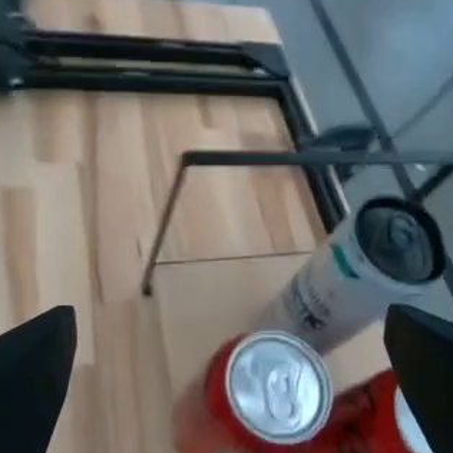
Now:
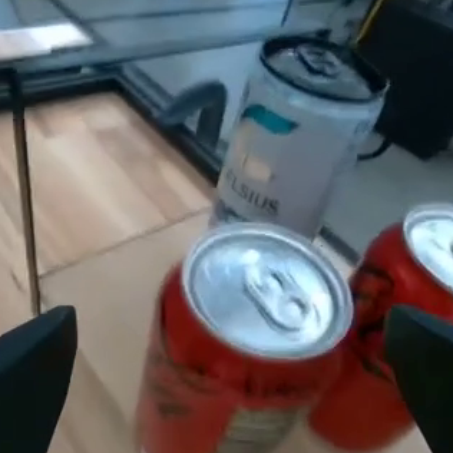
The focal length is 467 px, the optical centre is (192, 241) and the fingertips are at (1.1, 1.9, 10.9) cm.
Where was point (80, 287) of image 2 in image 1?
[181, 286]
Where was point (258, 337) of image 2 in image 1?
[256, 415]
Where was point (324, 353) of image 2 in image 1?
[292, 443]
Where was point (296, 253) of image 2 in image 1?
[311, 367]
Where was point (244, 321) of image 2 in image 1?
[253, 400]
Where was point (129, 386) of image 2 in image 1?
[184, 375]
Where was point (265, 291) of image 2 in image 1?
[275, 387]
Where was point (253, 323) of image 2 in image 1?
[257, 404]
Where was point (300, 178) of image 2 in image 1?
[348, 307]
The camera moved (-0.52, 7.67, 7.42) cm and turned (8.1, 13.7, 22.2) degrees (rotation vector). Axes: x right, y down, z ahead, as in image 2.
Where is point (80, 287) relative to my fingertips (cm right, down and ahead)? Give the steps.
Same point in image 1: (181, 286)
Lens distortion: small
Corrected for the turn = (181, 286) rotated by (-8.1, -13.7, -22.2) degrees = (100, 378)
Shift in y = 378 − 287 = 91 px
Pixels from centre = 378 − 241 = 137 px
Depth = (focal length × move down − pixels from centre × move ahead) ÷ shift = (467 × 7.67 − 137 × 7.42) ÷ 91 = (3581.89 − 1016.54) ÷ 91 = 2565.35 ÷ 91 = 28.2 cm
Right of the camera = (x − centre x) × depth ÷ focal length = (80 − 192) × 28.2 ÷ 467 = -6.8 cm
Down from the camera = (y − centre y) × depth ÷ focal length = (287 − 241) × 28.2 ÷ 467 = 2.8 cm
From the fingertips = (right, down, depth) − fingertips = (-6.8, 2.8, 28.2) − (1.1, 1.9, 10.9) = (-7.9, 0.9, 17.3) cm
If I closed now, would that point be between the fingertips? no
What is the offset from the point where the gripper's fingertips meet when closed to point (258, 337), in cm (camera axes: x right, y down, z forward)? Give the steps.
Same point in image 1: (256, 415)
Lens distortion: small
Corrected for the turn = (256, 415) rotated by (-8.1, -13.7, -22.2) degrees = (223, 471)
Shift in y = 471 − 337 = 134 px
Pixels from centre = 471 − 241 = 230 px
Depth = (focal length × move down − pixels from centre × move ahead) ÷ shift = (467 × 7.67 − 230 × 7.42) ÷ 134 = (3581.89 − 1706.6) ÷ 134 = 1875.29 ÷ 134 = 14.0 cm
Right of the camera = (x − centre x) × depth ÷ focal length = (258 − 192) × 14.0 ÷ 467 = 2.0 cm
Down from the camera = (y − centre y) × depth ÷ focal length = (337 − 241) × 14.0 ÷ 467 = 2.9 cm
From the fingertips = (right, down, depth) − fingertips = (2.0, 2.9, 14.0) − (1.1, 1.9, 10.9) = (0.9, 1.0, 3.1) cm
If I closed now, would that point be between the fingertips? no
